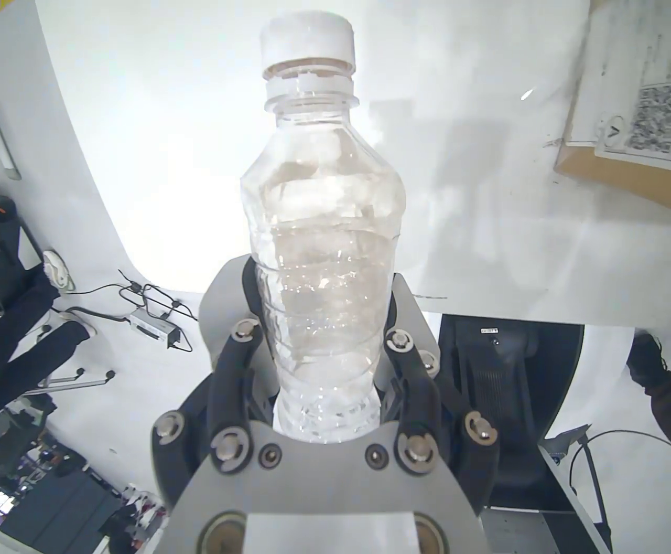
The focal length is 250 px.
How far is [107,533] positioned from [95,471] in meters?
1.04

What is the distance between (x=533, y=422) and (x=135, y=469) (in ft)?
14.73

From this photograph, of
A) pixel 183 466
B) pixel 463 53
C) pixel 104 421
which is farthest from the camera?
pixel 104 421

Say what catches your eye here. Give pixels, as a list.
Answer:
- clear bottle (320, 210)

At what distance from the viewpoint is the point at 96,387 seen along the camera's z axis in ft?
6.79

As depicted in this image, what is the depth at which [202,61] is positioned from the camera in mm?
188

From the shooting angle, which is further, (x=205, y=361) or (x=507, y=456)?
(x=205, y=361)

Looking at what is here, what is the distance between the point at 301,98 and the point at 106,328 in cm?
206.5

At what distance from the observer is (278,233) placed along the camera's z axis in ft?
0.27

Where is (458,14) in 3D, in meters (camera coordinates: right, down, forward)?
(0.081, -0.164, 0.139)

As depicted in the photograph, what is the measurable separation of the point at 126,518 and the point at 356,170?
254.53 inches

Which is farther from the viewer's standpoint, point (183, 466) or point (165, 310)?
point (165, 310)

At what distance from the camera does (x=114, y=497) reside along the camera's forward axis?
4.15 meters

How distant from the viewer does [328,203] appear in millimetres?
79

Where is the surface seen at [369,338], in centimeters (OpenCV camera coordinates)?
(1.8, 2.3, 10.2)

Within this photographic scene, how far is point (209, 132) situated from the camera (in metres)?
0.22

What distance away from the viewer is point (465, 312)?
0.24m

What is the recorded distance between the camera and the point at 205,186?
0.24 meters
